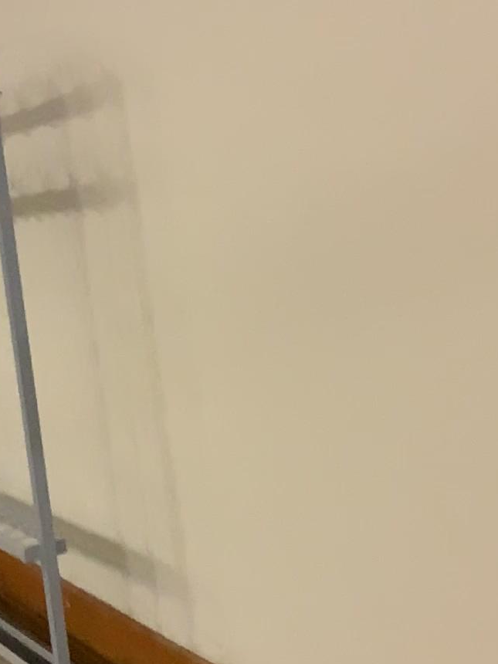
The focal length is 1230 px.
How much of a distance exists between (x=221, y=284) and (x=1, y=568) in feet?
6.66

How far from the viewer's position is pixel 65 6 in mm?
3176

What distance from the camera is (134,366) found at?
3.20 m

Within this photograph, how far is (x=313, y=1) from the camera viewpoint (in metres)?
2.26

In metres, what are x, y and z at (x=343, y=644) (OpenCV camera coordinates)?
(0.19, 0.64, 2.53)

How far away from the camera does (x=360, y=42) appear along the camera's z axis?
85.1 inches

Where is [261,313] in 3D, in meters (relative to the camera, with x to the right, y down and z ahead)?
(0.03, -0.04, 2.60)

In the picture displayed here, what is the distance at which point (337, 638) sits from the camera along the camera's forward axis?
8.34 ft

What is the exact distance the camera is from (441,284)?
6.85 feet

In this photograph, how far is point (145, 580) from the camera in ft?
11.0

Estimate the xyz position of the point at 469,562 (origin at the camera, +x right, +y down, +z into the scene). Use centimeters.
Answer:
(38, 40, 214)

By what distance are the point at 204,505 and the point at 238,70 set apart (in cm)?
106

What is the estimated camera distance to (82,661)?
3.52m

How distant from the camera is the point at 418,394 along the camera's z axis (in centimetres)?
219
